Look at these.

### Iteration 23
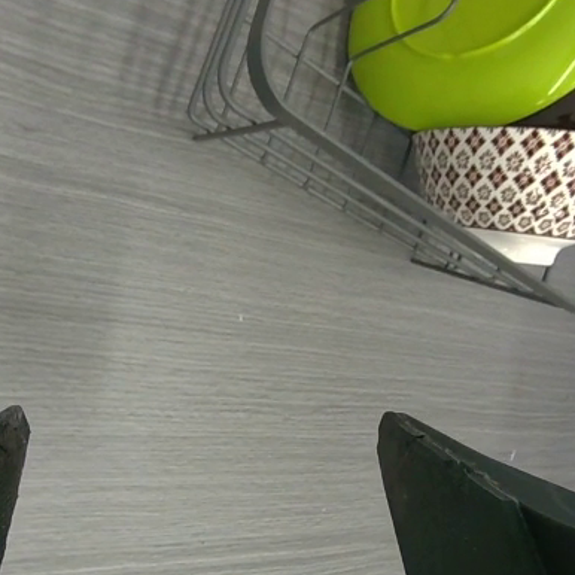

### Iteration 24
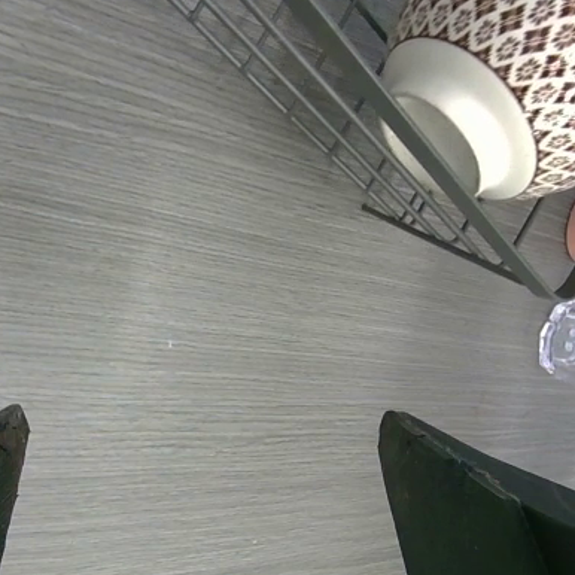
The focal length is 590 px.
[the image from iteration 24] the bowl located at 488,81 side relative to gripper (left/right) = right
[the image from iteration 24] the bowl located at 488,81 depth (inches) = 7.4
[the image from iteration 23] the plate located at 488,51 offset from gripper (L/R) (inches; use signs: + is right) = +5.3
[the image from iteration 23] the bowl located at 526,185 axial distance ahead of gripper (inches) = 5.9
